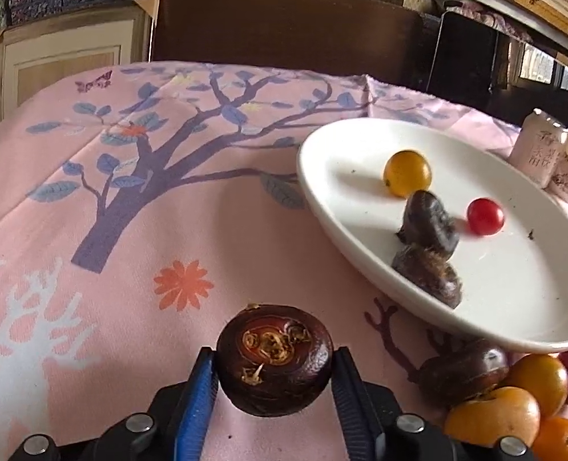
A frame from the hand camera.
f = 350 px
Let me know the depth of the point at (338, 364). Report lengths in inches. Somewhere near 4.1 in.
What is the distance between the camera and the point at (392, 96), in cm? That's 48.2 cm.
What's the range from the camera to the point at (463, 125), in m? Estimated at 0.457 m.
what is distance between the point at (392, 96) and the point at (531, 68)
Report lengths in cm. Looks like 229.0 cm.
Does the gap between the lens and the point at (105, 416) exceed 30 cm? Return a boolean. False
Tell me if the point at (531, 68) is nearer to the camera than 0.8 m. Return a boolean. False
